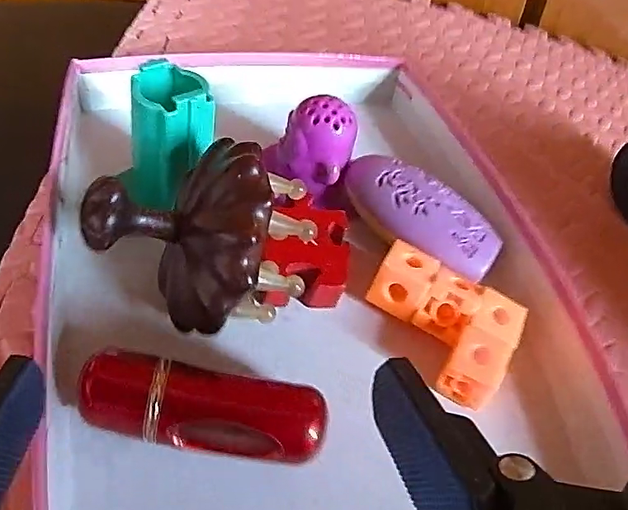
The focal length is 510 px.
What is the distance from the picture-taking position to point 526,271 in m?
0.20

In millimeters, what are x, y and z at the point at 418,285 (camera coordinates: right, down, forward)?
(38, 11, 181)

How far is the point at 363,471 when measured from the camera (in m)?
0.15

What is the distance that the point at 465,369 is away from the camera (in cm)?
16.4

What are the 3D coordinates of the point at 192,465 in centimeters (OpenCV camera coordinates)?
(-3.5, 6.5, 14.3)

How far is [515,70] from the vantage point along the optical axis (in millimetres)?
383

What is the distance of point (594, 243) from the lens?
262 millimetres

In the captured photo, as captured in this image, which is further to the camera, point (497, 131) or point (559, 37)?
point (559, 37)

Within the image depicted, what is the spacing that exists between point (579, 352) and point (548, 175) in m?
0.15

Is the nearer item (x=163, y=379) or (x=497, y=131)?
(x=163, y=379)

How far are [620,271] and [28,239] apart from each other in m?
0.30

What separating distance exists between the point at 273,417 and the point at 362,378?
50 mm

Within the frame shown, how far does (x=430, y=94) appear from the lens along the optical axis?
260mm

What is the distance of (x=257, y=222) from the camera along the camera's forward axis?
5.46 inches

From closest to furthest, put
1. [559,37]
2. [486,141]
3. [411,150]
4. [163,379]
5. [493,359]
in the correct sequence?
[163,379]
[493,359]
[411,150]
[486,141]
[559,37]

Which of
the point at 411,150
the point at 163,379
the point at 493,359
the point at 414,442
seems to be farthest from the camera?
the point at 411,150

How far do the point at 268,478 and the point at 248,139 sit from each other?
163 millimetres

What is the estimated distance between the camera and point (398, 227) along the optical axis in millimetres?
198

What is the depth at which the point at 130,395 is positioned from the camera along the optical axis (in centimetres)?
12.8

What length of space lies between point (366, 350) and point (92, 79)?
183 millimetres

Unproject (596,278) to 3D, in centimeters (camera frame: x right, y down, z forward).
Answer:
(15.3, 1.4, 24.3)

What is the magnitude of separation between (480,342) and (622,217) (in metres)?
0.19
